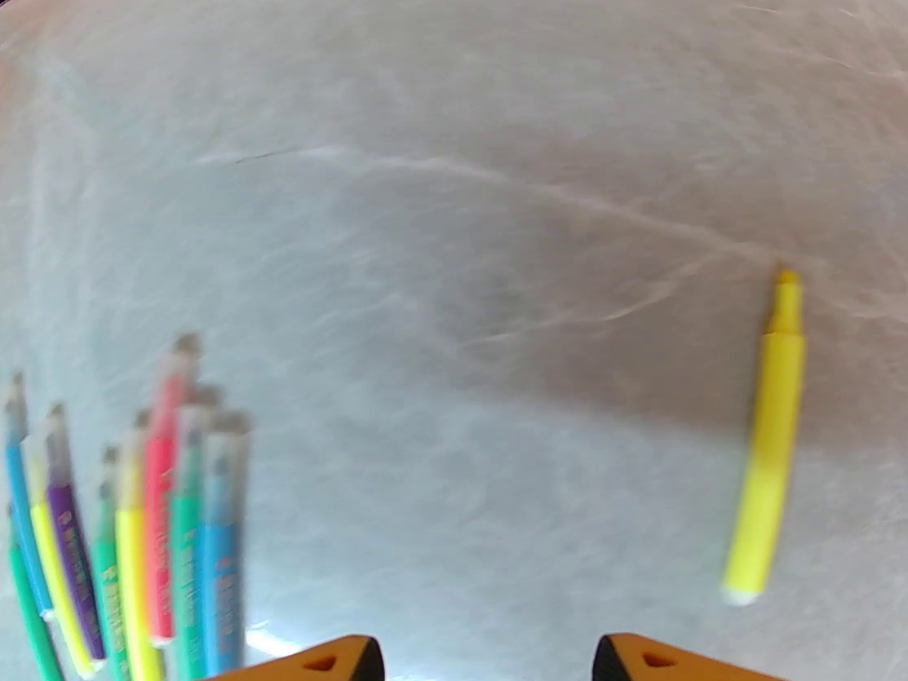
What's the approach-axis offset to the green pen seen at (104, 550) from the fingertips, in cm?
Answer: roughly 8 centimeters
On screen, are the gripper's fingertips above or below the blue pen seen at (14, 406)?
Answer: below
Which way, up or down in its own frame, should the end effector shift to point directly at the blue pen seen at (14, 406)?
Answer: down
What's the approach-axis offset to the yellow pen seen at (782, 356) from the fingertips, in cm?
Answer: roughly 9 centimeters
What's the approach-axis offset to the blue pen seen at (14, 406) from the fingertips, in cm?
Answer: roughly 13 centimeters
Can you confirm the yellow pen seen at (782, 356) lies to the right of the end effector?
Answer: yes
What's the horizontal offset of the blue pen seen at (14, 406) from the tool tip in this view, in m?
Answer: left 0.26 meters
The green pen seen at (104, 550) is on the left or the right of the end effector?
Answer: left
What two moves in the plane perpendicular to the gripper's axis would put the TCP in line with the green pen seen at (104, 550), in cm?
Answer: left 17 centimeters, down 8 centimeters
